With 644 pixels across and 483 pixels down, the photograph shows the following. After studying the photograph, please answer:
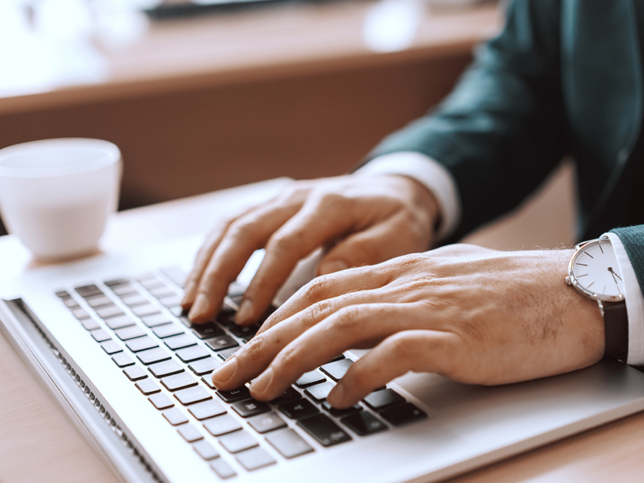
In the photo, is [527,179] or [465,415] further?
[527,179]

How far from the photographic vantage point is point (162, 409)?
451 mm

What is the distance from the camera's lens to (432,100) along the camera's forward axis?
6.92 feet

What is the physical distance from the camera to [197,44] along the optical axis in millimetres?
1717

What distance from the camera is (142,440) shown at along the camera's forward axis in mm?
419

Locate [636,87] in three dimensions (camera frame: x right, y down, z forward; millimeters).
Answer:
(327, -161, 834)

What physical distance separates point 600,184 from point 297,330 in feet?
2.02

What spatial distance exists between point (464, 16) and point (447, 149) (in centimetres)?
136

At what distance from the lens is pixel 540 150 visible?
3.26ft

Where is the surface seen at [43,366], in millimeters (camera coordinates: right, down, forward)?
(-170, 76, 523)

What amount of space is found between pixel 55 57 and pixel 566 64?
1.02m

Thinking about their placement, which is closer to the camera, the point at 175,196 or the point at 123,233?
the point at 123,233

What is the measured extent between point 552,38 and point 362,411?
73 cm

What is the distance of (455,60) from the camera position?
2.07 meters

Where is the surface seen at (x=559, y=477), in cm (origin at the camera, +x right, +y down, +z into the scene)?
(12, 12, 40)

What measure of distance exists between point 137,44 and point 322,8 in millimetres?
586

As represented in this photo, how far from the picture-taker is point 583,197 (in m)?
1.02

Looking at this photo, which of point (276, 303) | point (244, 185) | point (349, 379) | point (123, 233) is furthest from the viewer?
point (244, 185)

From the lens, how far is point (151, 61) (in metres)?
1.54

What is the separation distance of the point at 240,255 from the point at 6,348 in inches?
6.7

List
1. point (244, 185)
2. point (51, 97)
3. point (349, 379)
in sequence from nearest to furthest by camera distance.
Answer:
point (349, 379)
point (51, 97)
point (244, 185)

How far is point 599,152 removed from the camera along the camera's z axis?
95 centimetres
